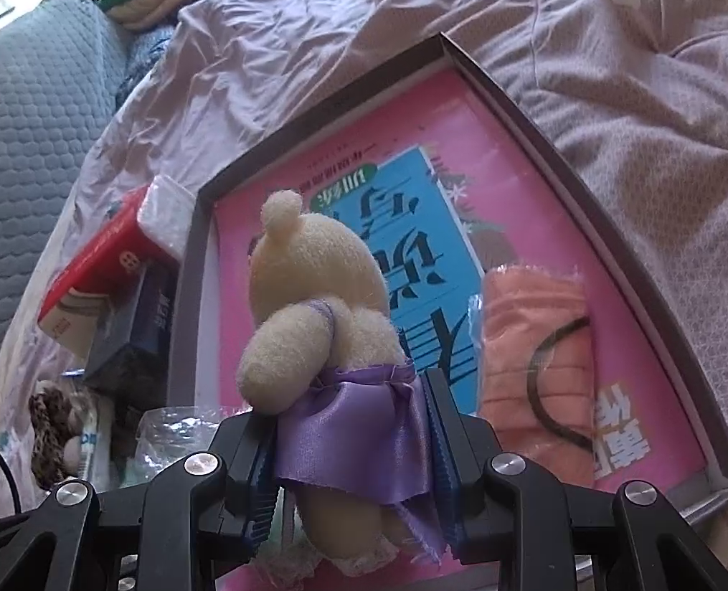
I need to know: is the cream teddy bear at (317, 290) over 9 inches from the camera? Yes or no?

No

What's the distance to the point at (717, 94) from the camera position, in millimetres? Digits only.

147

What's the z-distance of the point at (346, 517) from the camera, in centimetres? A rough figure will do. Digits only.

9

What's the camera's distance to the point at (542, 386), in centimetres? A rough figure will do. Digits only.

14

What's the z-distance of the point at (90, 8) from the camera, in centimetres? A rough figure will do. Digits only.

130

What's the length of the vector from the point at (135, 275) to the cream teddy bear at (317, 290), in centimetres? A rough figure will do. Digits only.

22

